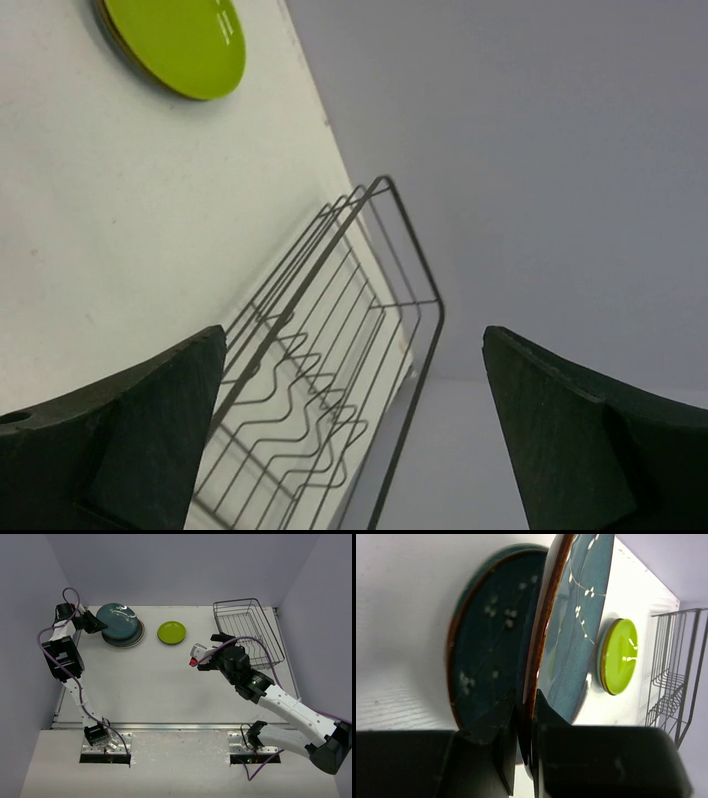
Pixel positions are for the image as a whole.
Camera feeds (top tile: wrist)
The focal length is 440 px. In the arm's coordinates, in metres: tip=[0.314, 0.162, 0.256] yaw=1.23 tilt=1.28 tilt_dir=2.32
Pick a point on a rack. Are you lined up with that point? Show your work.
Rack: pixel (320, 375)
Spot straight below the gripper: (24, 342)
Offset right in the picture ~ 0.330 m
Offset up in the picture ~ -0.043 m
Picture right, in the arm's axes = (cos(yaw), sin(yaw)) = (cos(1.23), sin(1.23)) = (0.334, 0.942)
Picture up, in the arm's axes = (-sin(yaw), cos(yaw)) = (-0.942, 0.334)
Move = offset right * picture right + offset up * picture up = 0.330 * (0.334, 0.942) + (-0.043) * (-0.942, 0.334) = (0.151, 0.296) m
New position = tip + move = (0.314, 0.162) + (0.151, 0.296) = (0.465, 0.458) m
Distance to move = sqrt(0.151**2 + 0.296**2) = 0.332 m
Lined up (within 0.02 m)? 0.332 >= 0.02, so no
